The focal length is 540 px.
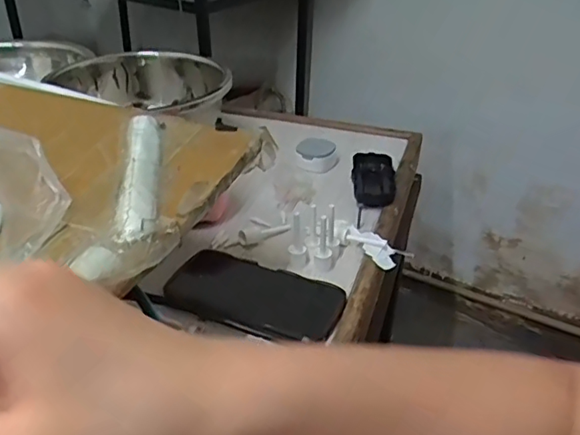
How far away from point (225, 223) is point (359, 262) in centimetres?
16.9

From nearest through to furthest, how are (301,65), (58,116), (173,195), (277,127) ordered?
(173,195)
(58,116)
(277,127)
(301,65)

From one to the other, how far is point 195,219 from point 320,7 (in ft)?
4.084

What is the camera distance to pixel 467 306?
5.208 ft

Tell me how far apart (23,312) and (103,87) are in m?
0.674

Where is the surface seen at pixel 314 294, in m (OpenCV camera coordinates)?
(0.024, 0.078, 0.541)

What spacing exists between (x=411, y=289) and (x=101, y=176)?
4.627 feet

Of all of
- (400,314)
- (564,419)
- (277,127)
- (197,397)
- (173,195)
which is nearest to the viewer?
(197,397)

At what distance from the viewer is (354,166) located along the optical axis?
74.4 cm

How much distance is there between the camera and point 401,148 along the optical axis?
845 millimetres

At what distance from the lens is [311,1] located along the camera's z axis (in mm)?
1452

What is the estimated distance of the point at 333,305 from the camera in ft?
1.747

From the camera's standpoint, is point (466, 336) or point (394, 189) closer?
point (394, 189)

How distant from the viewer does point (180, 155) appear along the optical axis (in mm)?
450

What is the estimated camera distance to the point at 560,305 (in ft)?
4.572

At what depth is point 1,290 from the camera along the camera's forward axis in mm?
171

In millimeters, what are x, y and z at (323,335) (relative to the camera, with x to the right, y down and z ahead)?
(31, 108, 494)

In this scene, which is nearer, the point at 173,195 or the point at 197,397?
the point at 197,397

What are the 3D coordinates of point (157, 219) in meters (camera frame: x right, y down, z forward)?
(-0.091, 0.002, 0.369)

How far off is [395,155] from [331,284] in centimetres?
37.8

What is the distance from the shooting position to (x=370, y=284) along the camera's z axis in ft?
1.791

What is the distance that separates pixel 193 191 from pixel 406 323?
4.807ft

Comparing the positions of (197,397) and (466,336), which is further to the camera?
(466,336)
